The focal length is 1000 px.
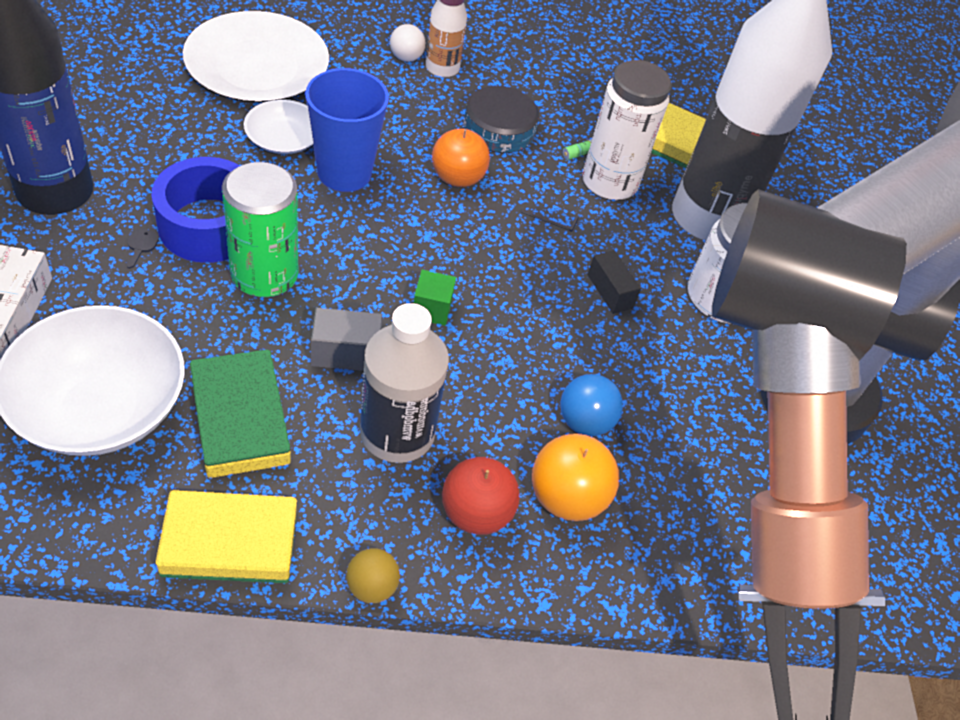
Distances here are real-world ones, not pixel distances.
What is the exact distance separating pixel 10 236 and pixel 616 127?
0.620 metres

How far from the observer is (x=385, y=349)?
2.626 feet

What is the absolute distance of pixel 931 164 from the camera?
0.634 meters

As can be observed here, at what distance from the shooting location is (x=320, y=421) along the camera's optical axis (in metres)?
0.907

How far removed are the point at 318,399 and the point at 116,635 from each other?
0.913m

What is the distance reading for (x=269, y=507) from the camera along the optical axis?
0.822m

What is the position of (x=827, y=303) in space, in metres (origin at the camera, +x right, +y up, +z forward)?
(0.208, 0.034, 0.600)

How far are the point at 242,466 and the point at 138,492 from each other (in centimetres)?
8.7

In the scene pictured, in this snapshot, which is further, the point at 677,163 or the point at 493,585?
the point at 677,163

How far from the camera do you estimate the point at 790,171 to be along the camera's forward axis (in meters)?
1.207

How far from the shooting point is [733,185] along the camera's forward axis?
1.049 metres

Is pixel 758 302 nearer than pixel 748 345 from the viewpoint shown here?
Yes

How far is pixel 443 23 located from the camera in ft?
3.831

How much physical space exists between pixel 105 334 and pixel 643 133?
0.572m

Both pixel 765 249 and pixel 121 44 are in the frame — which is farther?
pixel 121 44

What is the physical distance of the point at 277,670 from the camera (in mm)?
1615

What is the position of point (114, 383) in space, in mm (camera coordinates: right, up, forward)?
(-326, -21, 897)
